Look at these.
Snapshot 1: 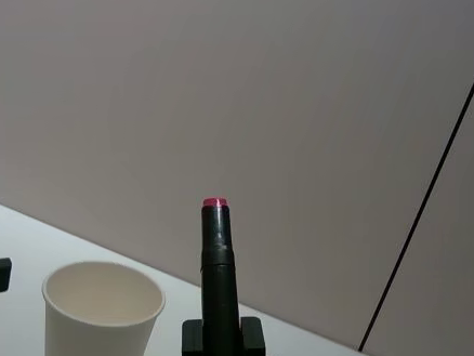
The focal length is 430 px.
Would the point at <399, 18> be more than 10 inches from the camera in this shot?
Yep.
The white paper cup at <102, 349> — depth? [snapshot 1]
The camera is 10.5 inches from the white paper cup at <102, 349>.
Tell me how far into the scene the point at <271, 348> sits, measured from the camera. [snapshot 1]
It's 18.6 inches away.
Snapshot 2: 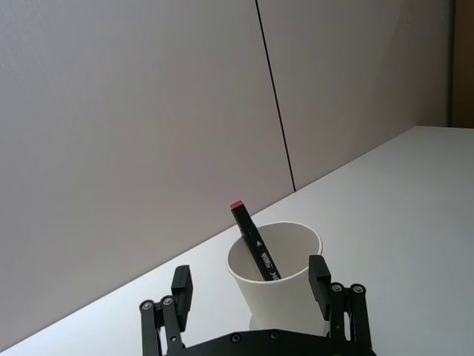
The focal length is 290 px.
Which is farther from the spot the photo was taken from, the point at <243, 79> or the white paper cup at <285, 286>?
I think the point at <243, 79>.
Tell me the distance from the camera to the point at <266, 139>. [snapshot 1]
I'd say 19.9 inches.
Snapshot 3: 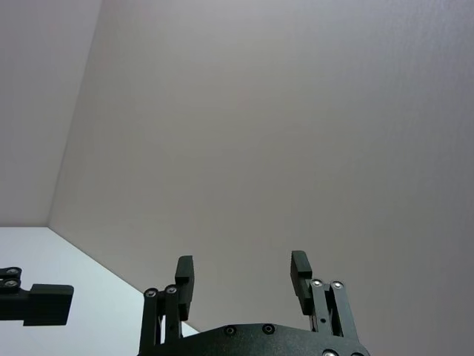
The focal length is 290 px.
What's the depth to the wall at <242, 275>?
About 16.7 inches.
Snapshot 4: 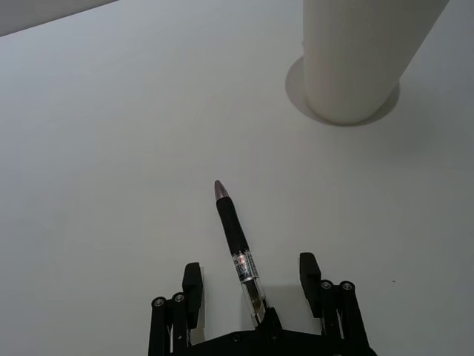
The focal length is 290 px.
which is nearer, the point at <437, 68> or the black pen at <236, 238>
the black pen at <236, 238>
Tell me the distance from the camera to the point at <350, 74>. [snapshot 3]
Looks like 14.7 inches.
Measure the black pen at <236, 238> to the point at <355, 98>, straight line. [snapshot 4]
The distance is about 4.7 inches.
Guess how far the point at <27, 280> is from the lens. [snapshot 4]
7.2 inches from the camera.
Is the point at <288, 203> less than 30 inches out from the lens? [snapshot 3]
Yep.
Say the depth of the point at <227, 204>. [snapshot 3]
Approximately 17.8 inches.
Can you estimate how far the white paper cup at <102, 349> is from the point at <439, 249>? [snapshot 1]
~14.6 inches
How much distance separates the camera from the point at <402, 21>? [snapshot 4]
I'd say 5.4 inches.
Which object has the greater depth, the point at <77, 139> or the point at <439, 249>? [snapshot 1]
The farther one is the point at <77, 139>.
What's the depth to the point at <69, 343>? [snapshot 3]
It's about 14.0 inches away.
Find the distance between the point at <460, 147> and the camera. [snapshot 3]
The point at <460, 147> sits about 11.9 inches away.
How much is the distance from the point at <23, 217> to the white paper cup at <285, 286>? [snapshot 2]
Just about 13.7 inches.
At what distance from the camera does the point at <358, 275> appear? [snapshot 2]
Close to 13.9 inches.
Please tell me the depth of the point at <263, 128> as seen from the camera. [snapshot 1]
Roughly 19.8 inches from the viewpoint.
